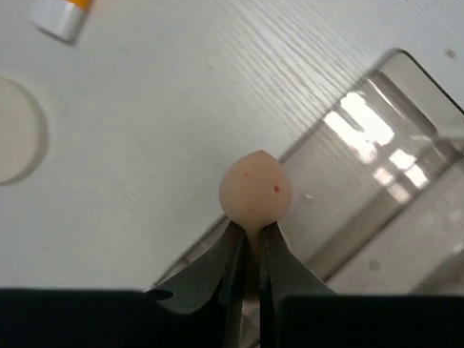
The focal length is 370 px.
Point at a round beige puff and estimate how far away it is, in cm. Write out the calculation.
Location: (5, 118)
Endpoints: (5, 78), (5, 182)
Apparent size = 182 - 78 = 104 px
Physical size ~ 8.3 cm
Depth = focal length * physical size / apparent size = 370 * 8.3 / 104 = 29.5 cm
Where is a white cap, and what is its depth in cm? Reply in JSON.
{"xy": [55, 15], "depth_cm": 27.5}
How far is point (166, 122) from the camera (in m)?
0.300
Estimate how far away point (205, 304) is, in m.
0.066
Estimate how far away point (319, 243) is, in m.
0.306
